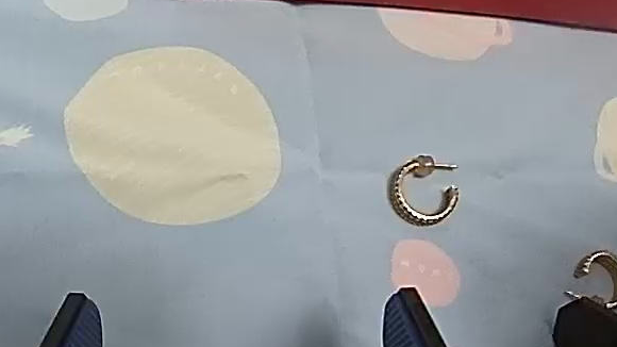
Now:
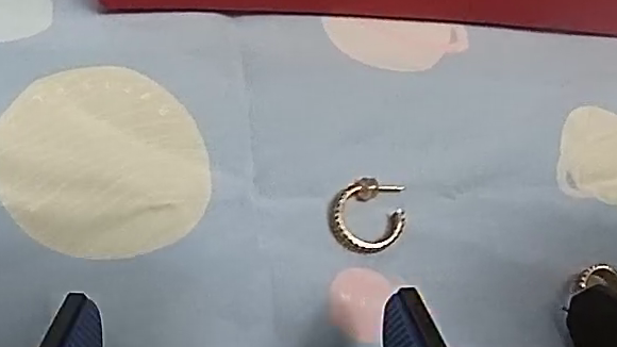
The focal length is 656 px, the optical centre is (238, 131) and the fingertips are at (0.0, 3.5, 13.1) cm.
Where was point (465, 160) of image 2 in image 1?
[510, 143]
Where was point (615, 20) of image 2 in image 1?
out of view
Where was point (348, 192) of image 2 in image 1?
[406, 168]
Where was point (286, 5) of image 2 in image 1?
out of view
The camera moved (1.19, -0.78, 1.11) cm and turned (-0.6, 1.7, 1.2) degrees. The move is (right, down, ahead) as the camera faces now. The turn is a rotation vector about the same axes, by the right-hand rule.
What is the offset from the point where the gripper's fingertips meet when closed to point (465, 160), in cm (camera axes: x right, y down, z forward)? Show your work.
Same point in image 1: (510, 143)
Lens distortion: significant, but it mostly cancels in the depth
Corrected for the turn = (510, 143) rotated by (0.6, -1.7, -1.2) degrees = (488, 131)
Parallax in y = 131 - 160 = -29 px
Pixels from centre = 131 - 131 = 0 px
Depth = (focal length * move down - pixels from centre * move ahead) / parallax = (656 * (-0.78) - 0 * 1.11) / (-29) = (-511.68 - 0) / (-29) = -511.68 / (-29) = 17.6 cm
Right of the camera: about 6.4 cm
Down from the camera: about 0.8 cm
From the fingertips = (right, down, depth) - fingertips = (6.4, 0.8, 17.6) - (0.0, 3.5, 13.1) = (6.4, -2.7, 4.5) cm
Is that point where the fingertips would close? no
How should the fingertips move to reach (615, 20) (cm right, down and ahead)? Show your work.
Same point in image 1: out of view, so can't triangulate
Depth: about 18.9 cm
Right of the camera: about 12.5 cm
Down from the camera: about -3.7 cm
From the fingertips = (right, down, depth) - fingertips = (12.5, -3.7, 18.9) - (0.0, 3.5, 13.1) = (12.5, -7.2, 5.8) cm
Is that point where the fingertips would close? no
